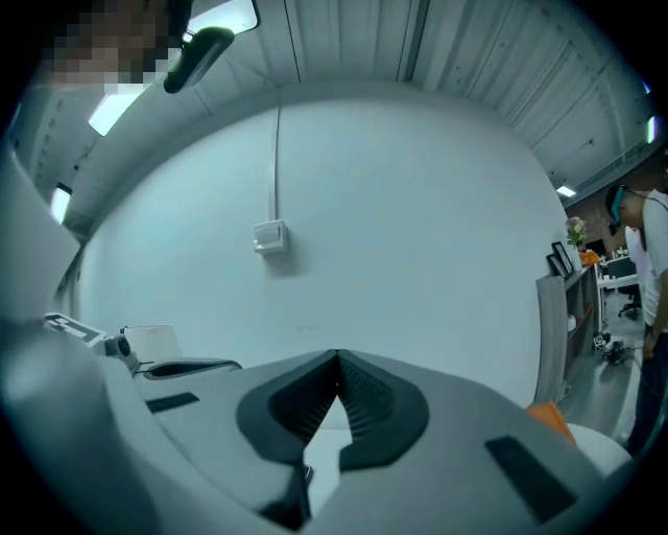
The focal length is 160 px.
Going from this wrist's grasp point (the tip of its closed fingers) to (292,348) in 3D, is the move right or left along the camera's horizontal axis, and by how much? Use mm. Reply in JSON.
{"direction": "left", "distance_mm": 114}

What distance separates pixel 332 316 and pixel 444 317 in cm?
32.4

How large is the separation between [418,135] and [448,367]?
91.6 centimetres

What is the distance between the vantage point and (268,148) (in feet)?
1.745

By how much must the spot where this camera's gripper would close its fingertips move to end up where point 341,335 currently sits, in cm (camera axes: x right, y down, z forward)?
(1.9, 11.9, 29.2)

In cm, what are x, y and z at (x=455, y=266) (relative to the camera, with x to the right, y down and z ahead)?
(36.8, -1.2, 42.3)

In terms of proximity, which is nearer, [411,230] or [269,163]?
[411,230]

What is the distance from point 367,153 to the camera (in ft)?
1.673

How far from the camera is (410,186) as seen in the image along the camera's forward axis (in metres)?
0.478

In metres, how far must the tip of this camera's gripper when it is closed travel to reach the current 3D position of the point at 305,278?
0.333

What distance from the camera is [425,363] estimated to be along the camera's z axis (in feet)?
1.233

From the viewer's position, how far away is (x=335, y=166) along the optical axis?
49.8cm

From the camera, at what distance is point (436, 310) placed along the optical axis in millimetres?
402

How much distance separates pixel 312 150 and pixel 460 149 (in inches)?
27.24

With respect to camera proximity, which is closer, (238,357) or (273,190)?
(238,357)

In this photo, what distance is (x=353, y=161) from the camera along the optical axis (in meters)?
0.501

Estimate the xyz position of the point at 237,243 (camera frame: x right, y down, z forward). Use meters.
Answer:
(-0.321, -0.086, 0.455)

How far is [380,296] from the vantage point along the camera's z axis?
16.30 inches

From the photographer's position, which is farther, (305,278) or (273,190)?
(273,190)

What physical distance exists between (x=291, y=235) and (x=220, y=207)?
328mm

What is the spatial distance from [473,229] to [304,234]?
579mm

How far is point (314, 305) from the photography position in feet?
1.359

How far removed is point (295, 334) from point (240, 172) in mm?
638

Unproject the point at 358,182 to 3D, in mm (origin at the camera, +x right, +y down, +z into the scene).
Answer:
(71, -295, 483)

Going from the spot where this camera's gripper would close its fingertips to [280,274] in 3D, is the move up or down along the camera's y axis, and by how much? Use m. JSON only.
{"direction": "up", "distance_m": 0.043}
